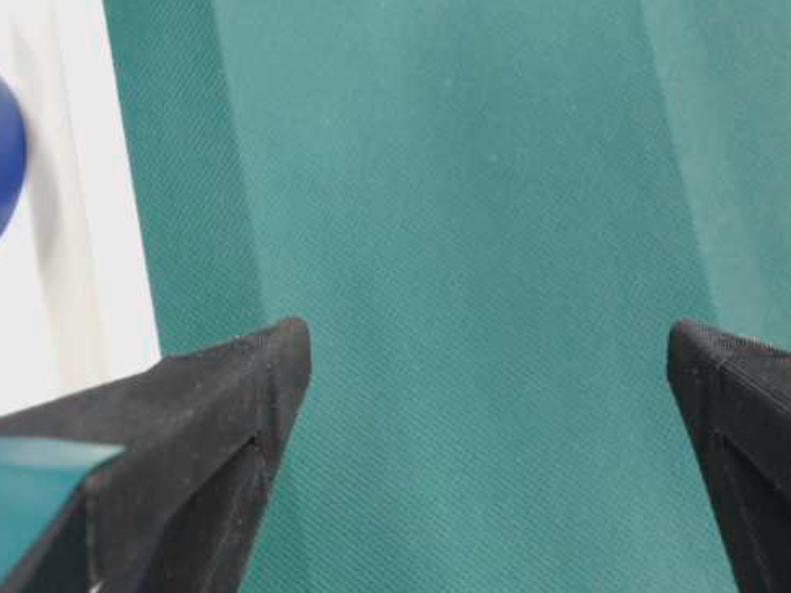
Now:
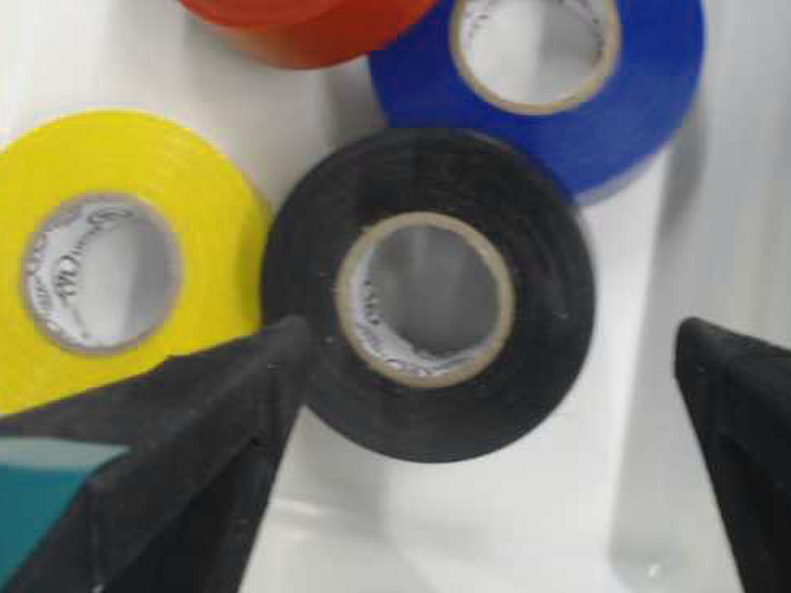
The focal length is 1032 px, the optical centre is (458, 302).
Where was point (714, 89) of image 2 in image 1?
[47, 126]
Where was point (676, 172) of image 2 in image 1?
[38, 209]
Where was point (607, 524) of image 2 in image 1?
hidden
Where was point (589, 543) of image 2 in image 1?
hidden
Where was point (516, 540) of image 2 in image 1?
out of view
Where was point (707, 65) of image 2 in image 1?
[36, 108]
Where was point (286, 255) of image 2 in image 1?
out of view
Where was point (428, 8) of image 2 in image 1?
out of view
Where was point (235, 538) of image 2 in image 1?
on the gripper
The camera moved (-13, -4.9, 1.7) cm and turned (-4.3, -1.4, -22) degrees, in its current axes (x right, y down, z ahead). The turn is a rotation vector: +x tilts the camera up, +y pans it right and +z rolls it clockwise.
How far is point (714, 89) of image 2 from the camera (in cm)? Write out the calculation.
Same point in image 1: (47, 126)
Lens distortion: small
Corrected for the turn = (47, 126) rotated by (4.3, 1.4, 22) degrees = (178, -90)
Parallax in x = 178 − 714 = -536 px
Pixels from centre = 178 − 458 = -280 px
Depth = (focal length × move right − pixels from centre × move ahead) ÷ parallax = (1032 × (-13) − (-280) × 1.7) ÷ (-536) = (-13416 − (-476)) ÷ (-536) = -12940 ÷ (-536) = 24.1 cm
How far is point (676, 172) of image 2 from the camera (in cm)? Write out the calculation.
Same point in image 1: (38, 209)
Lens distortion: small
Corrected for the turn = (38, 209) rotated by (4.3, 1.4, 22) degrees = (141, -14)
Parallax in x = 141 − 676 = -535 px
Pixels from centre = 141 − 458 = -317 px
Depth = (focal length × move right − pixels from centre × move ahead) ÷ parallax = (1032 × (-13) − (-317) × 1.7) ÷ (-535) = (-13416 − (-538.9)) ÷ (-535) = -12877.1 ÷ (-535) = 24.1 cm
